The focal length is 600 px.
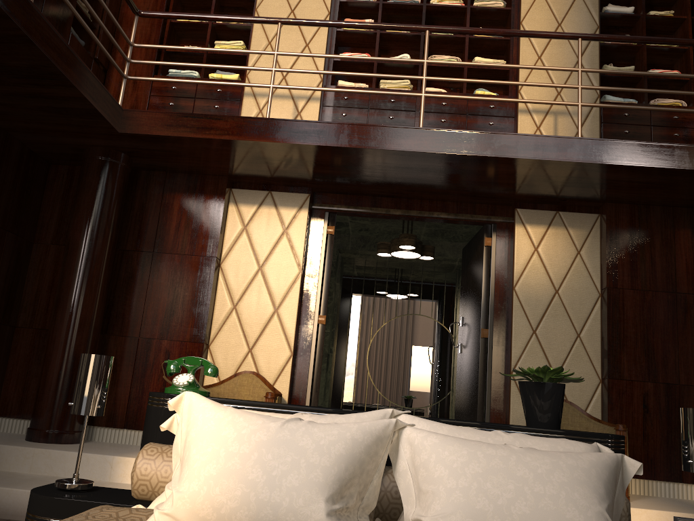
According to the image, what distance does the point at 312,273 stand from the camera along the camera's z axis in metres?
4.43

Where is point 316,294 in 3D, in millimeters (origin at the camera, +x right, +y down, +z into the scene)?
(-221, 246, 4410)

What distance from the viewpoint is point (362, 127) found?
3.73 metres

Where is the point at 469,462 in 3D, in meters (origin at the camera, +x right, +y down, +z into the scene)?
(0.25, 0.40, 1.21)

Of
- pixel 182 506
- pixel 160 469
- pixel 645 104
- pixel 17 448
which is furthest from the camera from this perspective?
pixel 645 104

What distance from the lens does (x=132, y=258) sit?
4.28m

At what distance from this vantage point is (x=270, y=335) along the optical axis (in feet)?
13.8

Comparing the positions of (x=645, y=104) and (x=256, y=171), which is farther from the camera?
(x=645, y=104)

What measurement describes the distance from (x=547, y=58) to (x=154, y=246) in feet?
10.7

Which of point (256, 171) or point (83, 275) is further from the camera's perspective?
point (256, 171)

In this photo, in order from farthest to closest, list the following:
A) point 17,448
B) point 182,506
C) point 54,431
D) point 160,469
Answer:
1. point 54,431
2. point 17,448
3. point 160,469
4. point 182,506

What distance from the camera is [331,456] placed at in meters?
1.21

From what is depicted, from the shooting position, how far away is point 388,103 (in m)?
4.64

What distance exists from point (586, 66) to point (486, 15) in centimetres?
96

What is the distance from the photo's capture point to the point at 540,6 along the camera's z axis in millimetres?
4702

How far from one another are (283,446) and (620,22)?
195 inches

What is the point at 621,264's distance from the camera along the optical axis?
162 inches

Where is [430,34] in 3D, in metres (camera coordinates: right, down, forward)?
(0.68, -1.82, 4.85)

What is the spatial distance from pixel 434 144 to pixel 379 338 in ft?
9.28

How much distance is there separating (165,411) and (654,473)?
3264mm

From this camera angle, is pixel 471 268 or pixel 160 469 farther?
pixel 471 268

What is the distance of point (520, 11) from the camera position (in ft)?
15.5

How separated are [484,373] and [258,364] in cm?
159
